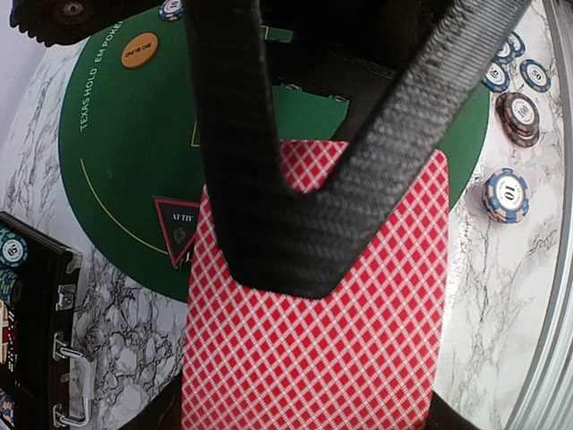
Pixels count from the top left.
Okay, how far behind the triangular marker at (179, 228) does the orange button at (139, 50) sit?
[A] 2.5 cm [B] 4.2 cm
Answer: [B]
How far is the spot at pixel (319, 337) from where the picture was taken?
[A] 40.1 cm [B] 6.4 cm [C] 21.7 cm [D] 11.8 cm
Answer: [B]
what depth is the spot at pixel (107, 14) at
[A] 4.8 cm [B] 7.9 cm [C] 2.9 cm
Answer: [B]
